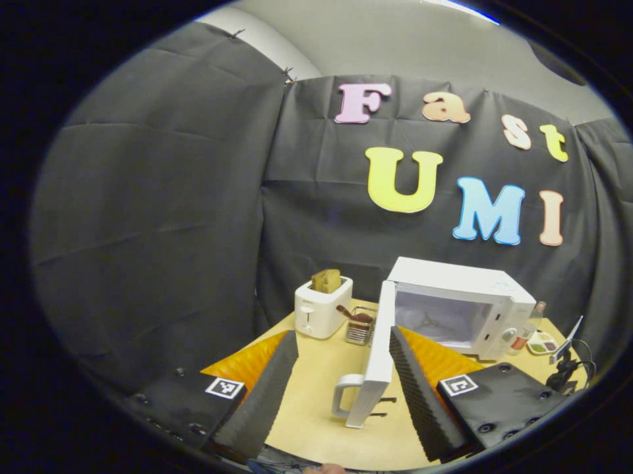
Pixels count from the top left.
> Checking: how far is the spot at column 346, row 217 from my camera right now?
941 millimeters
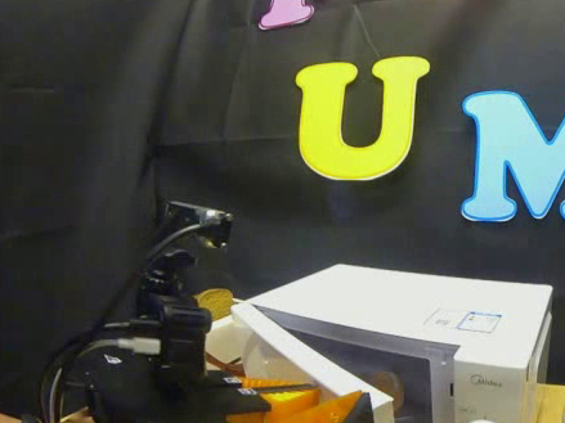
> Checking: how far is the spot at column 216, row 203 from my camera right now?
1149 millimeters
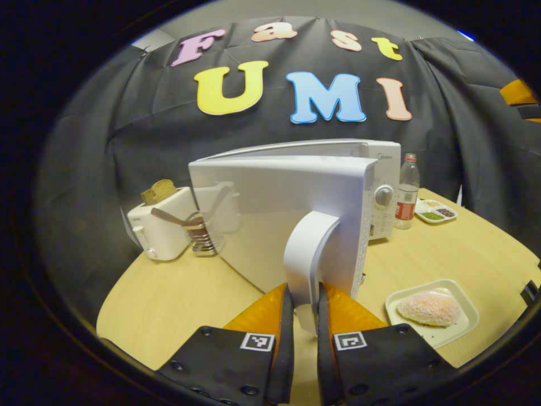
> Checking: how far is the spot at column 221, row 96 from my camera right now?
654 millimeters
